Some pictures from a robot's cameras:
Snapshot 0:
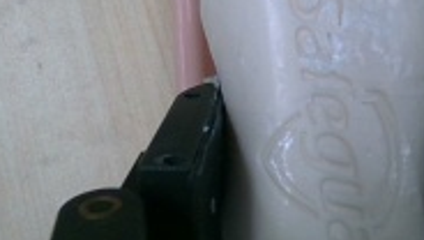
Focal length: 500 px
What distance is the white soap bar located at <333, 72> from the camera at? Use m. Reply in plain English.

Looking through the camera, the white soap bar located at <333, 72> is about 0.08 m away.

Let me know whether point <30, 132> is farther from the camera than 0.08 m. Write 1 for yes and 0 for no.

1

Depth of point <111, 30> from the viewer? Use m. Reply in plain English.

Judging by eye, point <111, 30> is 0.17 m from the camera.

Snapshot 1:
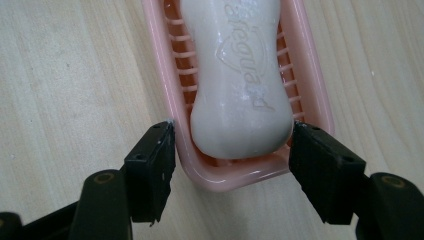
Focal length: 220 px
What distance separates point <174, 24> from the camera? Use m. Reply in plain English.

Point <174, 24> is at a depth of 0.11 m.

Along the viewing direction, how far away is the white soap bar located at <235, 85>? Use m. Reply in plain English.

Looking through the camera, the white soap bar located at <235, 85> is about 0.10 m away.

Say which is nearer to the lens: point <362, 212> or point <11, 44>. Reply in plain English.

Point <362, 212> and point <11, 44> differ in depth, and the closer of them is point <362, 212>.

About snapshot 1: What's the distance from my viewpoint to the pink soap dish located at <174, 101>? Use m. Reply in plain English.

Along the camera's viewing axis, the pink soap dish located at <174, 101> is 0.11 m out.

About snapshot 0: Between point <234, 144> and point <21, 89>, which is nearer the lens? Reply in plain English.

Of the two, point <21, 89> and point <234, 144>, the one nearest the camera is point <234, 144>.

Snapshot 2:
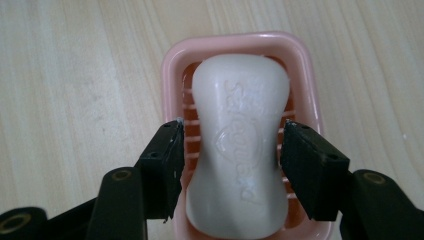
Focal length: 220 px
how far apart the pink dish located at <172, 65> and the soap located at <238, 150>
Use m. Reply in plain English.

The pink dish located at <172, 65> and the soap located at <238, 150> are 0.06 m apart.

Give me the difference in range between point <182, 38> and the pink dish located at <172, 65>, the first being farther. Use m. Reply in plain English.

Taking the pink dish located at <172, 65> as the reference, point <182, 38> is farther away by 0.04 m.

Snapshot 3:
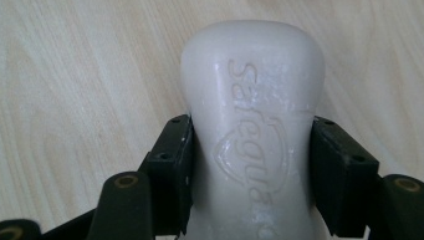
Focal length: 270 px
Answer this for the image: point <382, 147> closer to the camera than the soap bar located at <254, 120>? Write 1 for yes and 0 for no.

0

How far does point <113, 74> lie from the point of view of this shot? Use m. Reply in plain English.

The picture puts point <113, 74> at a depth of 0.14 m.

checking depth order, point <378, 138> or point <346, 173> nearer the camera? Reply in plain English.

In the comparison between point <378, 138> and point <346, 173>, the closer to the camera is point <346, 173>.

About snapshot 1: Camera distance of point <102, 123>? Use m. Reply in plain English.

The camera sees point <102, 123> at a depth of 0.13 m.

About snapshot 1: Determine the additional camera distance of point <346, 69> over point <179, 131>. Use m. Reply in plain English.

The distance from the camera to point <346, 69> minus the distance to point <179, 131> comes out to 0.05 m.

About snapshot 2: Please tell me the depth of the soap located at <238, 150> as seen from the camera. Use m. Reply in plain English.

From the lens, the soap located at <238, 150> is about 0.08 m away.

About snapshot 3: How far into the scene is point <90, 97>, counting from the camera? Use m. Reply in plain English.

Judging by eye, point <90, 97> is 0.14 m from the camera.

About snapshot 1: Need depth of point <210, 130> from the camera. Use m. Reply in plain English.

Point <210, 130> lies at roughly 0.10 m from the camera.

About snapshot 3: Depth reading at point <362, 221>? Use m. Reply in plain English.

The distance from the camera to point <362, 221> is 0.07 m.

